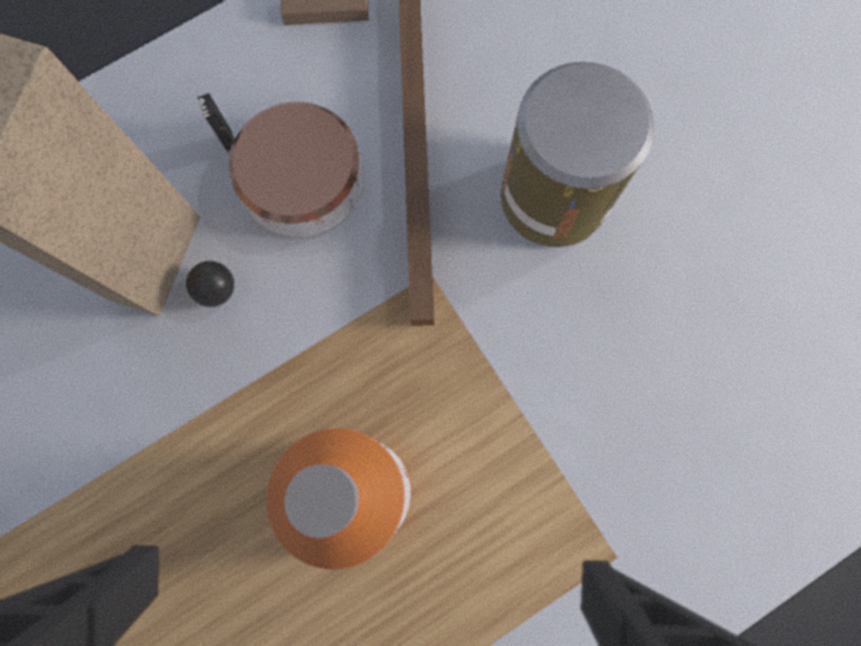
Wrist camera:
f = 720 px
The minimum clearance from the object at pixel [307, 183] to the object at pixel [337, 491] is 5.4 inches.
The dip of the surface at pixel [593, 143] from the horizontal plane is 0°.
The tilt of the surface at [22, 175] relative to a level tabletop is 90°.
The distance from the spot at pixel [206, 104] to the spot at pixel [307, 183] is 3.1 inches.
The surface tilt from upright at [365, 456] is 34°.
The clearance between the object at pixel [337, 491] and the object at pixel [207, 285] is 4.5 inches.
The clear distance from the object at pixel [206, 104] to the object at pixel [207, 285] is 3.2 inches.
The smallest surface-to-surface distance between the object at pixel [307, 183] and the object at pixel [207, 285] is 1.5 inches.
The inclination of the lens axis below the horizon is 78°.
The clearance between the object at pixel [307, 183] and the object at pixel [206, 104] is 0.3 inches.
